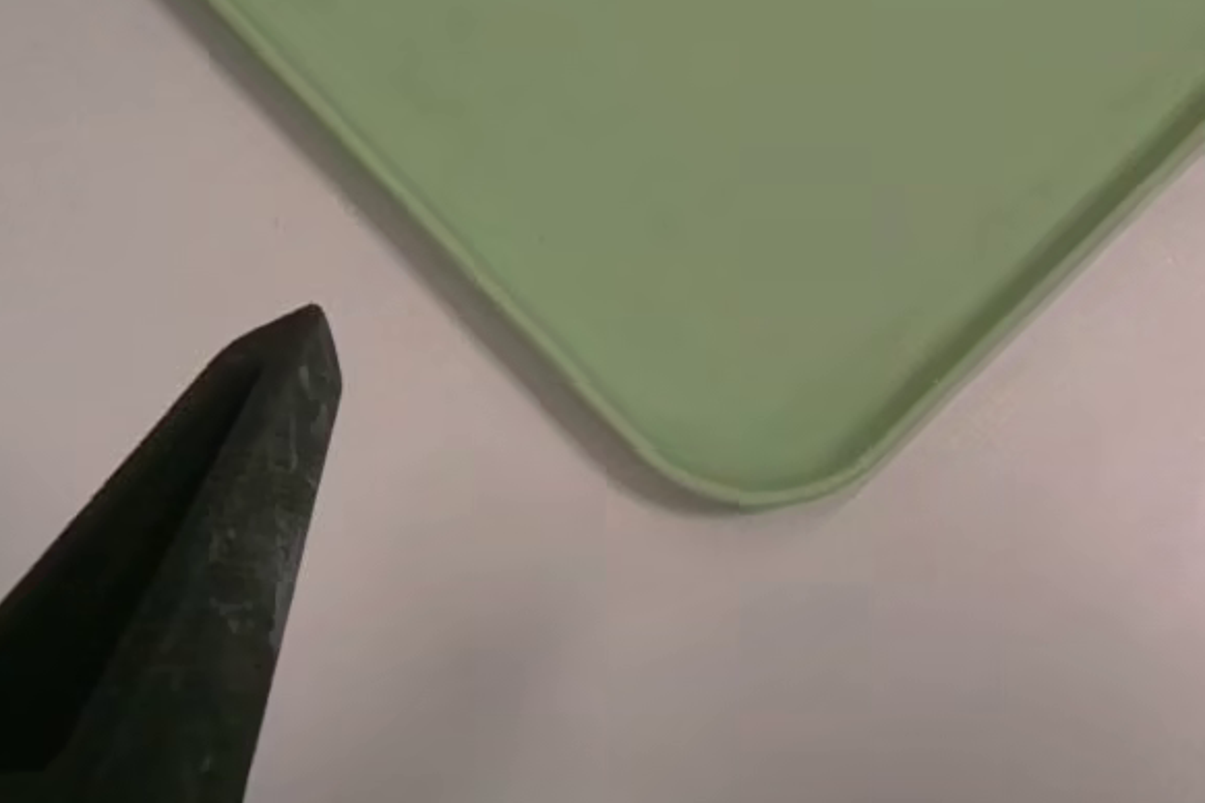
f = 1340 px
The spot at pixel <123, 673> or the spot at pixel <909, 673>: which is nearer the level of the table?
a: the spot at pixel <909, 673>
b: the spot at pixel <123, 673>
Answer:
a: the spot at pixel <909, 673>
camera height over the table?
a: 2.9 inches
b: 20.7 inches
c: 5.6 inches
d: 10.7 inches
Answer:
d: 10.7 inches
